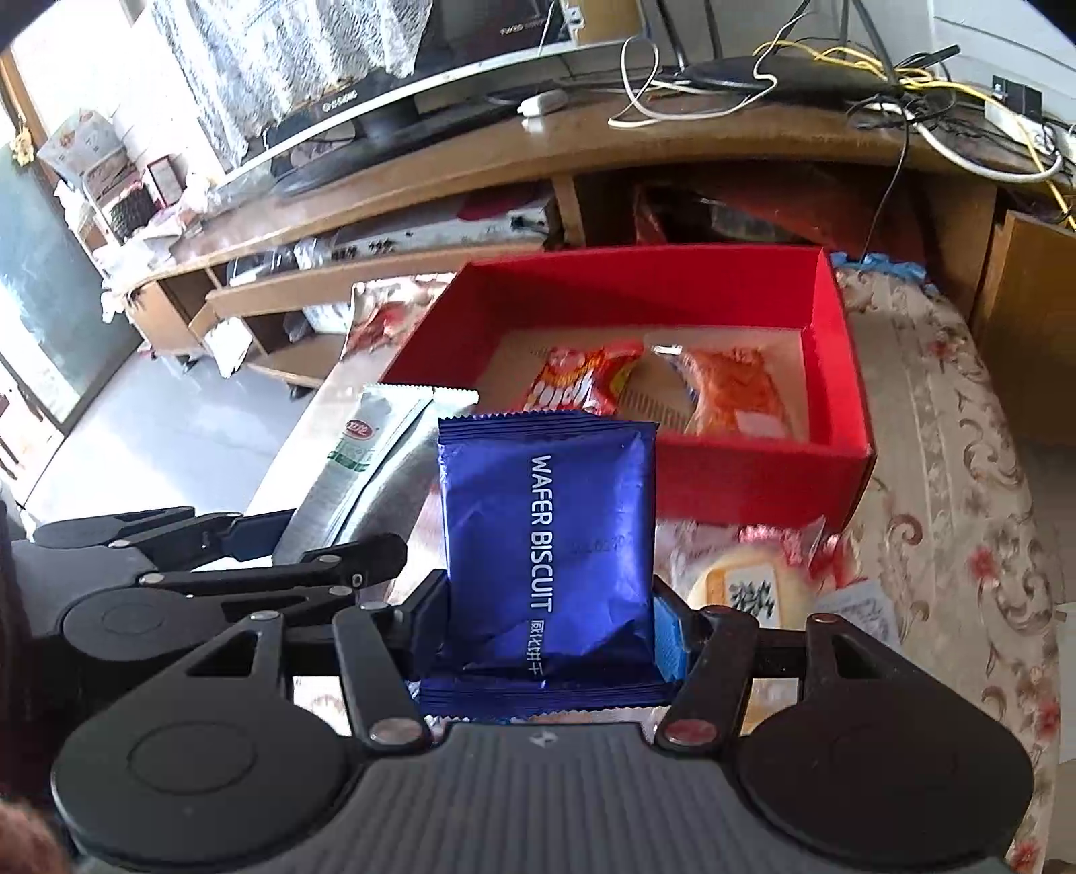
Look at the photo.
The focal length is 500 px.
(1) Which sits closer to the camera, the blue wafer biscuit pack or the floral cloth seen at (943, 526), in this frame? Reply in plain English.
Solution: Closer: the blue wafer biscuit pack
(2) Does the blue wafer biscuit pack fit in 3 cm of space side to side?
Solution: No
